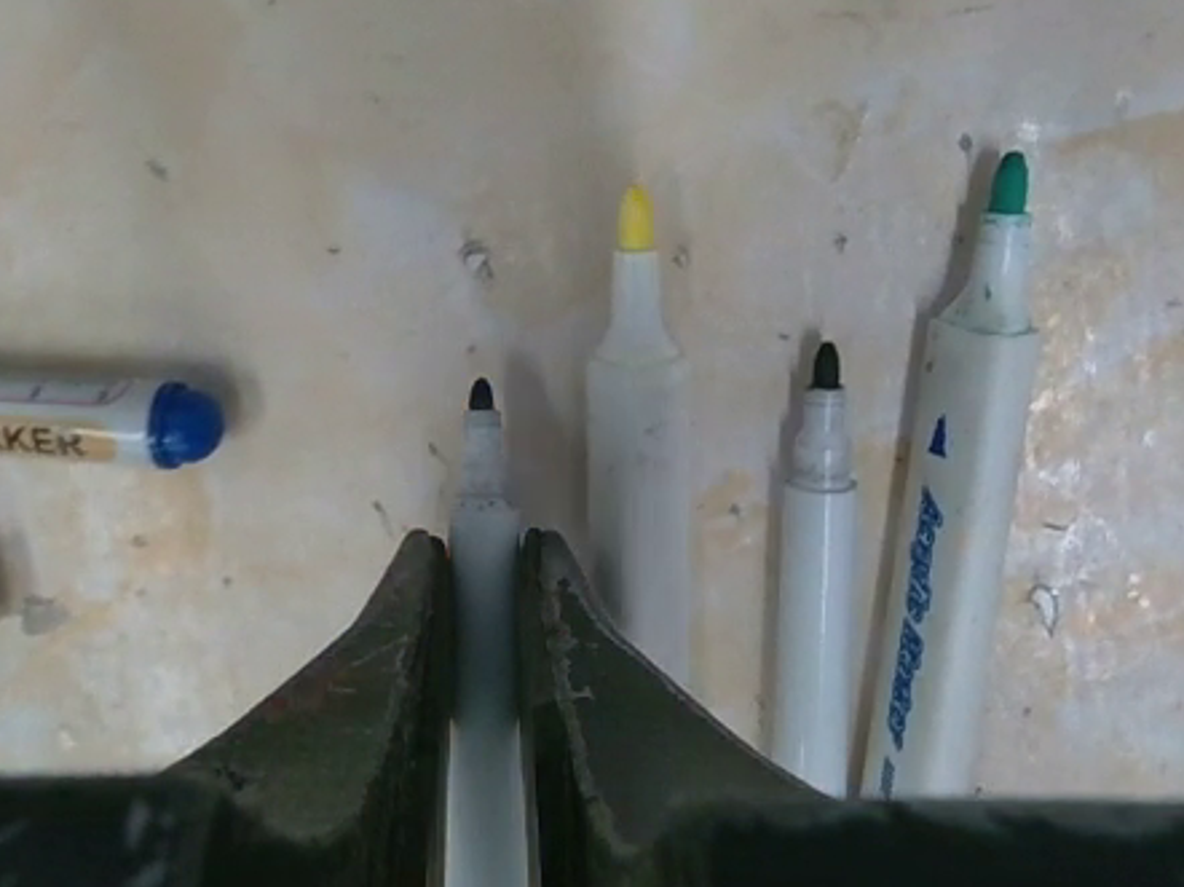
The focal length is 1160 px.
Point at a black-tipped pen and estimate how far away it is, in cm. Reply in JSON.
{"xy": [821, 529], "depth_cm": 14.6}
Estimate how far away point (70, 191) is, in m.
0.154
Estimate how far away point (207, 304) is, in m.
0.155
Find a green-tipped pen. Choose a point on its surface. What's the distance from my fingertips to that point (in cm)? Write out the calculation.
Where the fingertips would meet: pixel (494, 562), depth: about 14.9 cm
Green-tipped pen: pixel (954, 529), depth: about 13.9 cm
Forward = object depth - fingertip depth = 13.9 - 14.9 = -1.0 cm
Right of the fingertips: about 5.6 cm
Down from the fingertips: about -0.5 cm
Straight-line distance = sqrt(forward^2 + right^2 + down^2) = sqrt((-1.0)^2 + 5.6^2 + (-0.5)^2) = 5.7 cm
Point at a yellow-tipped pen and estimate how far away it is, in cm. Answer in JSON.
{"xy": [636, 419], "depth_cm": 14.5}
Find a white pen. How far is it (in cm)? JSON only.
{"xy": [480, 456], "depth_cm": 14.6}
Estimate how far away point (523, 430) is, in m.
0.152
